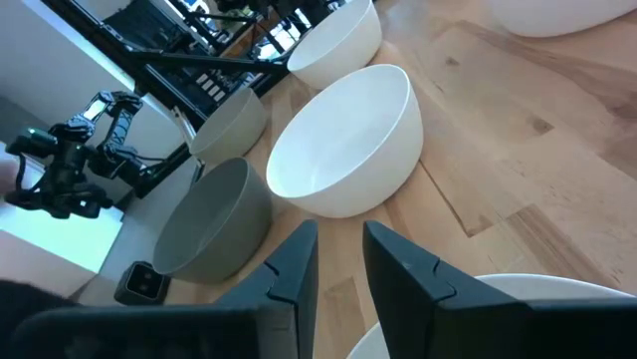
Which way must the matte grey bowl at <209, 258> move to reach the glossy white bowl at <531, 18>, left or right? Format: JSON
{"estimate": "right"}
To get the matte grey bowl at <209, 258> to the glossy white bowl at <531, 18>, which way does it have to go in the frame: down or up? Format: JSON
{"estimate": "up"}
